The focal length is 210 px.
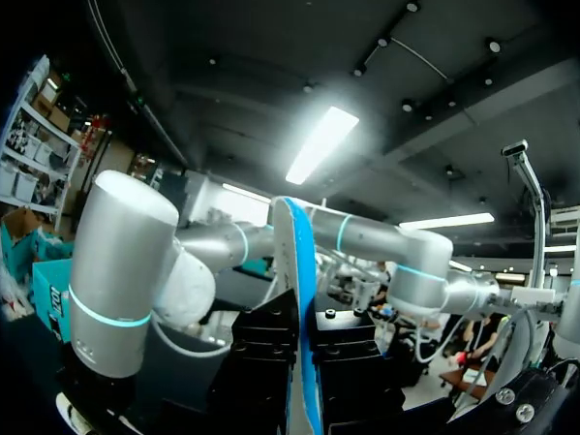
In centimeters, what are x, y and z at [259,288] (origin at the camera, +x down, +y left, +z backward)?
(74.5, 33.4, -206.6)

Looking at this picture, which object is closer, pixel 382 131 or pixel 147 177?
pixel 382 131

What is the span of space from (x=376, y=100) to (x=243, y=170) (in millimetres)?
3265

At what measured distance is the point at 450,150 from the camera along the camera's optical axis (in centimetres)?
191.0

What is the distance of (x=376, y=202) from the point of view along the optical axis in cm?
391.9

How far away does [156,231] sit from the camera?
5.07 inches

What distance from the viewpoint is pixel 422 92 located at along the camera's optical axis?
1395mm

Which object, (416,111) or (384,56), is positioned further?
(416,111)

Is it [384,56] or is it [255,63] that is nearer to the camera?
[384,56]

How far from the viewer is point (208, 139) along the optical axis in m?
3.709

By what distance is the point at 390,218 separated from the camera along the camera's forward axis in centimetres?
429.2

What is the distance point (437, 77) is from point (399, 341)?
2.524 m

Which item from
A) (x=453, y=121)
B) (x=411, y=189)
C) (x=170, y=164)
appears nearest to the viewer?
(x=453, y=121)

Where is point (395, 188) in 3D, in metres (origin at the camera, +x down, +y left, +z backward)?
(-0.497, -1.779, -3.122)

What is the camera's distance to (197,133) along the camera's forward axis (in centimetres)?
358.3

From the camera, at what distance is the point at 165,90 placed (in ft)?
7.446

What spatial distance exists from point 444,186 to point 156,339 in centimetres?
368.0

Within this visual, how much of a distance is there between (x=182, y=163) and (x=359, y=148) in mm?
3781

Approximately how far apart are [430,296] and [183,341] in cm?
79.0

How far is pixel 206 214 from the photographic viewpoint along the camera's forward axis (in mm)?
4331

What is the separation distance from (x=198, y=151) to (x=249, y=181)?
1.326m

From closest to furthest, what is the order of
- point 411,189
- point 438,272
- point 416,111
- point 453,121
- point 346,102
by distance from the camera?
point 438,272, point 453,121, point 416,111, point 346,102, point 411,189

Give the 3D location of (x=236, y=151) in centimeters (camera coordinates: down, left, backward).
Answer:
(-131.5, 107.9, -387.4)
